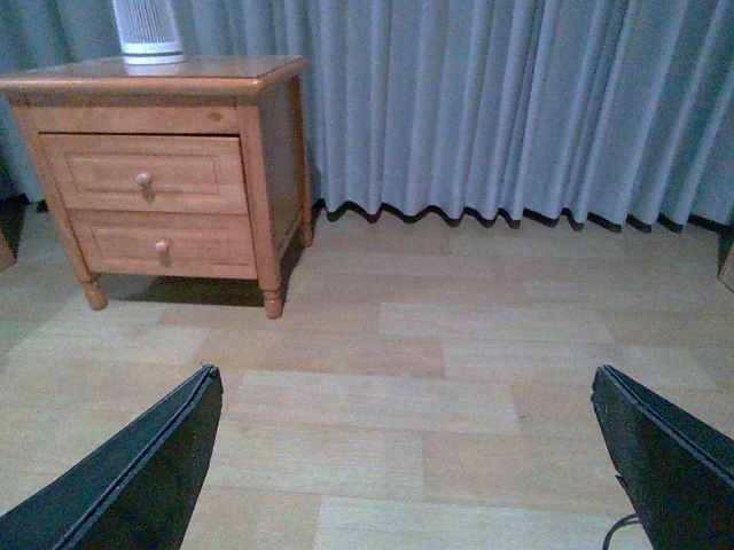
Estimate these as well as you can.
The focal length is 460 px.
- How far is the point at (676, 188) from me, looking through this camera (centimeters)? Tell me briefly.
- I'd estimate 109.7 centimeters.
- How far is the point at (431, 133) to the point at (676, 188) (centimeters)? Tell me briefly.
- I get 61.1 centimeters.
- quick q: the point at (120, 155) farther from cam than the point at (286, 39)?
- no
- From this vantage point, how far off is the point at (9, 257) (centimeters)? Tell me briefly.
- Estimated at 122.1 centimeters.
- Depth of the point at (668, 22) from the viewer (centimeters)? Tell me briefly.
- It's roughly 93.6 centimeters from the lens.
